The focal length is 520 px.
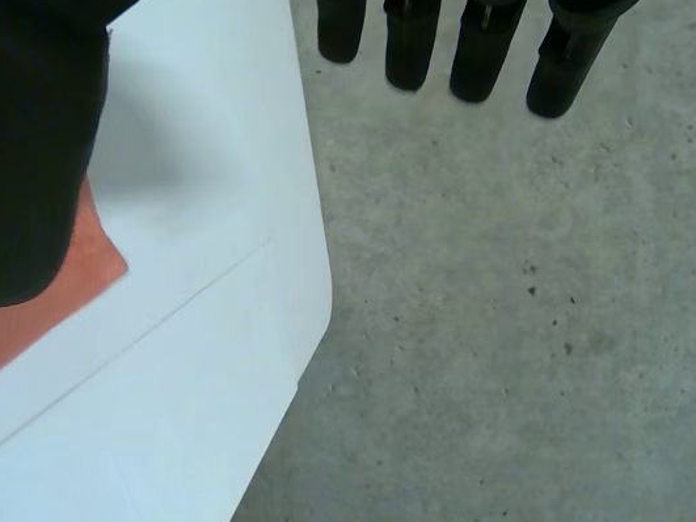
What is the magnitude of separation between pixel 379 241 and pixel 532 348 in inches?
7.78

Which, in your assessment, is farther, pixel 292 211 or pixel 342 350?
pixel 342 350

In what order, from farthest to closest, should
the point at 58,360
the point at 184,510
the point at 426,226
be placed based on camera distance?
the point at 426,226
the point at 184,510
the point at 58,360

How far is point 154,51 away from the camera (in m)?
0.24

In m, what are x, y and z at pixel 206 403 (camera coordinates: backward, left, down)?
(-0.263, 0.074, 0.074)

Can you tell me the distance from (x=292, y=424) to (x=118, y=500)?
469mm

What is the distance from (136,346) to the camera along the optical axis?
0.690 ft

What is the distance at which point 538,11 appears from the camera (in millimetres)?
466

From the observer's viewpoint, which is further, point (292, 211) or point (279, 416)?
point (292, 211)

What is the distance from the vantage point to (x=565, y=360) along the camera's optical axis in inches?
21.87

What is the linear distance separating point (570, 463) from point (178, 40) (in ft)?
1.90

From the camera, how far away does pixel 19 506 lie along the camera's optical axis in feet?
0.48

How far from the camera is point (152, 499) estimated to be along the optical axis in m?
0.21

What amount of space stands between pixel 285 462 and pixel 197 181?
0.50 metres

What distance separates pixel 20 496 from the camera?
0.487 ft

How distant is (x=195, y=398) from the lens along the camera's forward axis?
0.25 metres

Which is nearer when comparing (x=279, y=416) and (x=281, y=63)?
(x=279, y=416)

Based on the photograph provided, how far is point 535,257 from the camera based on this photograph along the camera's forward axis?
53.0cm

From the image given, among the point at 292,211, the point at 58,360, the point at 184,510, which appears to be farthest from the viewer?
the point at 292,211

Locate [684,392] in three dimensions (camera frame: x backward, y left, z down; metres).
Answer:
(-0.543, -0.343, 0.134)

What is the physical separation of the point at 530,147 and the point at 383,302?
216mm

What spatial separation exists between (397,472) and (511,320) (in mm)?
241

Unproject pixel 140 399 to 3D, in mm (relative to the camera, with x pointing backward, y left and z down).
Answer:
(-210, 86, 58)
